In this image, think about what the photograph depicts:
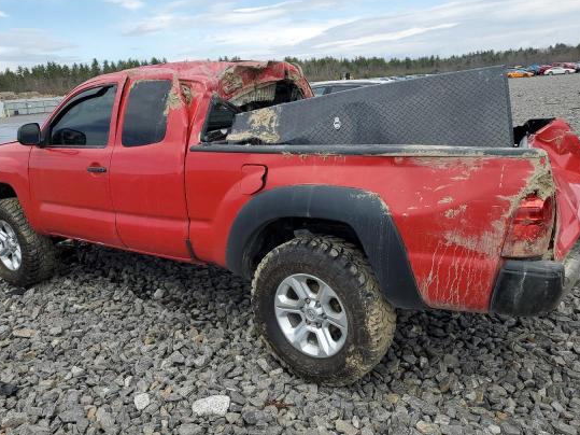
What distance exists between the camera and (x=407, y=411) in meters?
2.73

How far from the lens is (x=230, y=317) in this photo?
384cm

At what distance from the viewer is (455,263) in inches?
95.8

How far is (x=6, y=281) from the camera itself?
15.6 ft

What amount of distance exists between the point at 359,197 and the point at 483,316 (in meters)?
1.71

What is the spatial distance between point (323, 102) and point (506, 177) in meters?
1.15

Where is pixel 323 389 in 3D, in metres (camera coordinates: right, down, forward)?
(0.19, 0.96, 2.96)

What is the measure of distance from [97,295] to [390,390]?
2.66 m

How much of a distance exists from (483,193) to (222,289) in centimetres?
255

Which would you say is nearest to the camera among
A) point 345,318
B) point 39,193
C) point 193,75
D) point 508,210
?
point 508,210

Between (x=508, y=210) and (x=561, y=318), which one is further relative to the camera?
(x=561, y=318)

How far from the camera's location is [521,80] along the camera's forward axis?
46.9 meters

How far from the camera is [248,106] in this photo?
12.9 feet

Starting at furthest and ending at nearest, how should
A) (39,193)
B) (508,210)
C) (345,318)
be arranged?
1. (39,193)
2. (345,318)
3. (508,210)

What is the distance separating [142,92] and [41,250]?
182 centimetres

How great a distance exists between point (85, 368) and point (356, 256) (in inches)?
74.4

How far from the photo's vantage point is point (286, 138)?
3.11 m

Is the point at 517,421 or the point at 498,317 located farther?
the point at 498,317

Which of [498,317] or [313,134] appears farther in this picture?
[498,317]

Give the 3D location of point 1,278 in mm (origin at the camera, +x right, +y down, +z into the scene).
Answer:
(-2728, 575, 4912)

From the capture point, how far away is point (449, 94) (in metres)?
2.74

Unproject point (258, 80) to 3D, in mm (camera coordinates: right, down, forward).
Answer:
(-235, -1031, 3950)

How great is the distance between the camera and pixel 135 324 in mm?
3857
